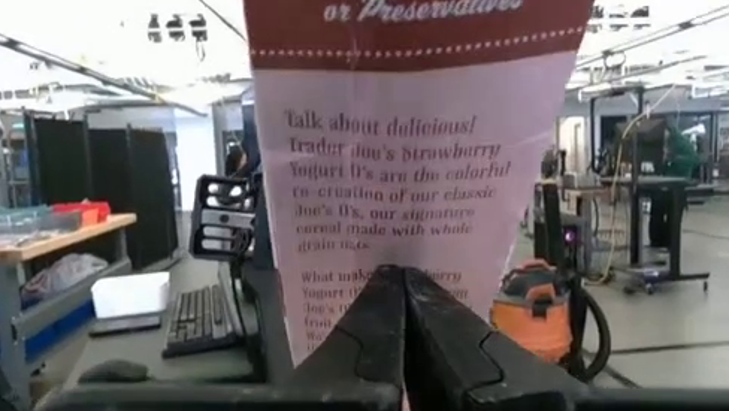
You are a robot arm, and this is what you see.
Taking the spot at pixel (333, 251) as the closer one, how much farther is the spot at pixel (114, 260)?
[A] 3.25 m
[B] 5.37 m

[A] 3.25 m

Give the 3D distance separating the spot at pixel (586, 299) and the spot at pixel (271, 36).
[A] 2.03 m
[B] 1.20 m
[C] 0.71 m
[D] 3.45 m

[D] 3.45 m

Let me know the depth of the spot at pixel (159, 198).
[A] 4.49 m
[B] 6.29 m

[A] 4.49 m

